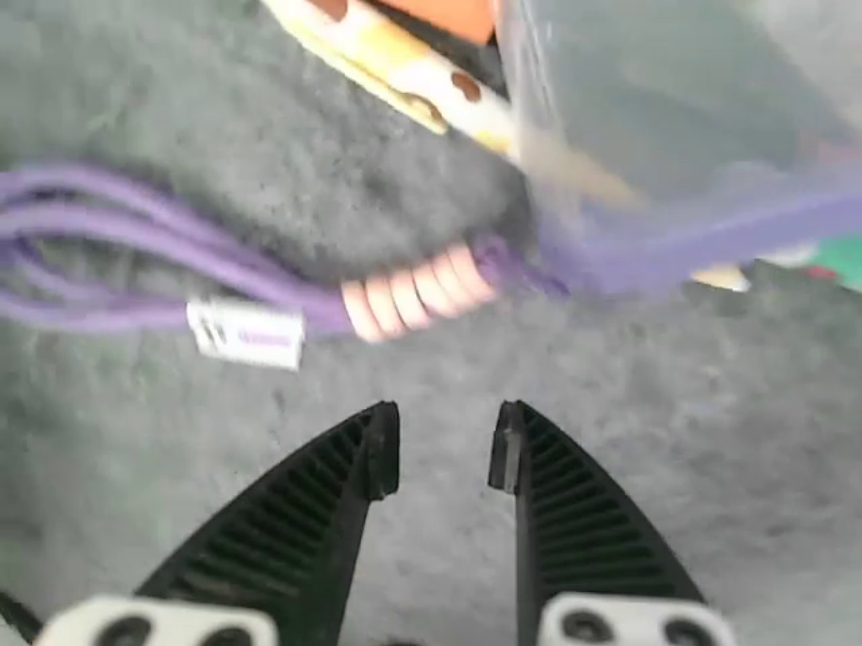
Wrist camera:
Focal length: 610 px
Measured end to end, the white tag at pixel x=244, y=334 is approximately 0.03 metres.
